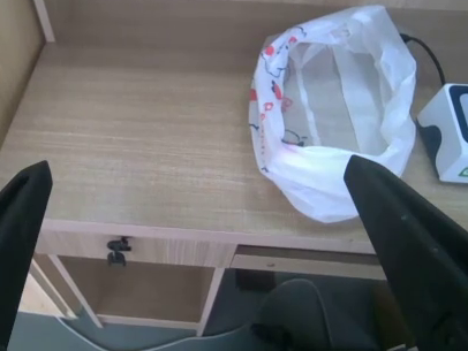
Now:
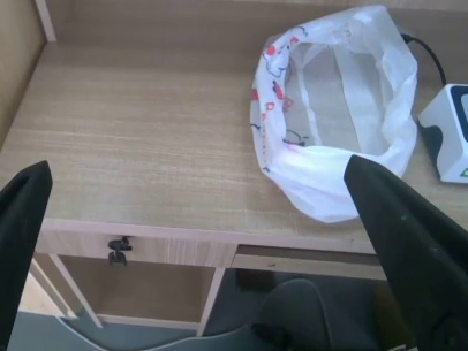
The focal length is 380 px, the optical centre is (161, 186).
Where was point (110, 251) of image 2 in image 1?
[109, 251]
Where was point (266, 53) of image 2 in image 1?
[265, 53]
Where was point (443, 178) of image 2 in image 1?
[442, 178]
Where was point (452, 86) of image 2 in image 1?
[451, 86]
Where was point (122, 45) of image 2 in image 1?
[121, 45]
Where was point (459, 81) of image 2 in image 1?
[458, 80]
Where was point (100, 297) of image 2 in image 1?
[100, 297]
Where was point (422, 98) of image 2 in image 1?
[421, 98]
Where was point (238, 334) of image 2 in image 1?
[237, 334]
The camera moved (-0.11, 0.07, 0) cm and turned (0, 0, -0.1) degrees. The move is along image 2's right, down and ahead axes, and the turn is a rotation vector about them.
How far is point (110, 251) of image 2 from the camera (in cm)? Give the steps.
Same point in image 1: (109, 251)
Lens distortion: small
Corrected for the turn = (109, 251) rotated by (0, 0, 0.1) degrees = (109, 251)
Disparity in x = 109 − 110 = -1 px, too small to triangulate
Depth by eye ≈ 50.2 cm
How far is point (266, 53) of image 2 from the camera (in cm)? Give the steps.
Same point in image 1: (265, 53)
Lens distortion: small
Corrected for the turn = (265, 53) rotated by (0, 0, 0.1) degrees = (265, 53)
Disparity in x = 265 − 266 = -1 px, too small to triangulate
Depth by eye ≈ 52.6 cm
